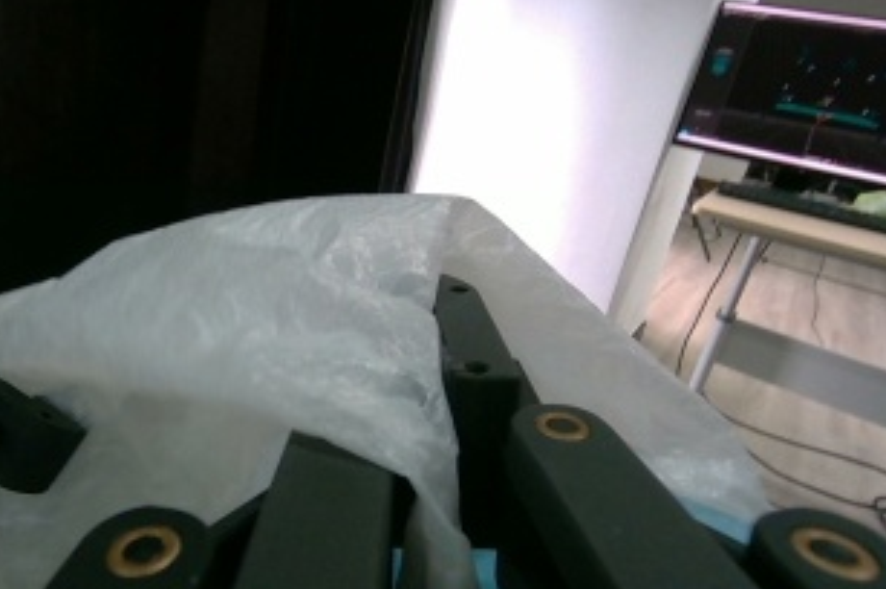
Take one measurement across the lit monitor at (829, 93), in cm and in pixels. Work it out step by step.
Real size ≈ 35.1 cm
Opposite edges: (820, 170), (839, 15)
Apparent size = √((839 - 820)² + (170 - 15)²) = 156 px
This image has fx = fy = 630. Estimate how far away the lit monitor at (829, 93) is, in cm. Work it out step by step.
Distance from the camera = focal length · real size / apparent size = 630 · 35.1 / 156 = 141.8 cm
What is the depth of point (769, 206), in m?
1.47
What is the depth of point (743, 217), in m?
1.33
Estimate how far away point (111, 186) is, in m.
1.42
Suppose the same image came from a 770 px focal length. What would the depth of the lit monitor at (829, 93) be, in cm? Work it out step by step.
Distance from the camera = focal length · real size / apparent size = 770 · 35.1 / 156 = 173.2 cm
